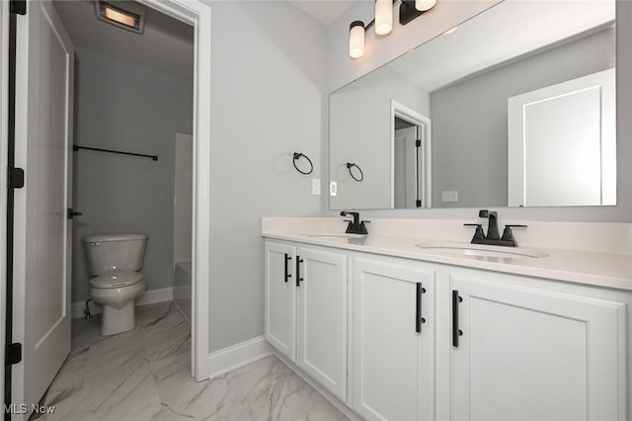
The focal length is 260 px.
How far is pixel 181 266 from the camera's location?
2.54 metres

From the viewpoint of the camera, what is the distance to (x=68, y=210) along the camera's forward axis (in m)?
1.62

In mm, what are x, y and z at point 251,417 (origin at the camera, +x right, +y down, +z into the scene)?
(-292, 935, 1193)

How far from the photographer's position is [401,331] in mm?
921

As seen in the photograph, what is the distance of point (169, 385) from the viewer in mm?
1400

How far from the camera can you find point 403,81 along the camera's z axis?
157cm

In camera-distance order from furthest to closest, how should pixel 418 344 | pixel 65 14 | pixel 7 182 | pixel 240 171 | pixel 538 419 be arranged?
pixel 65 14, pixel 240 171, pixel 7 182, pixel 418 344, pixel 538 419

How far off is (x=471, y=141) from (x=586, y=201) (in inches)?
19.8

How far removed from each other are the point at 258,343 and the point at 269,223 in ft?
2.49

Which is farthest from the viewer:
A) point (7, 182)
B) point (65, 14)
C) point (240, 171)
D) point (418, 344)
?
point (65, 14)

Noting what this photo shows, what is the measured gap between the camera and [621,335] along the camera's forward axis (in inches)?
21.1

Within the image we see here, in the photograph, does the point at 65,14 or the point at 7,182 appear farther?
the point at 65,14

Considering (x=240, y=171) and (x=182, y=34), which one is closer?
(x=240, y=171)

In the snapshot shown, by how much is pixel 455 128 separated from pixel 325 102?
1043mm

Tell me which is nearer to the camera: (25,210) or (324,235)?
(25,210)

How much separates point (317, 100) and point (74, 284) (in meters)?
2.59

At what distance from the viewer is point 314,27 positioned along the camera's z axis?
2000 mm

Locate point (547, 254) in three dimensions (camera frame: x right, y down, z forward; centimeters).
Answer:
(78, 15, 90)

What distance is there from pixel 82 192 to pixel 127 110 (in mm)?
871

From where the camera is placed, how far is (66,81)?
1.60m

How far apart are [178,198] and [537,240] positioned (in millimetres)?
2959

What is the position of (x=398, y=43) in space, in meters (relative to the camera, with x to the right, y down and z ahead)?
(0.49, -1.00, 1.58)

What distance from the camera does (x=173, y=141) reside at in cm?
281
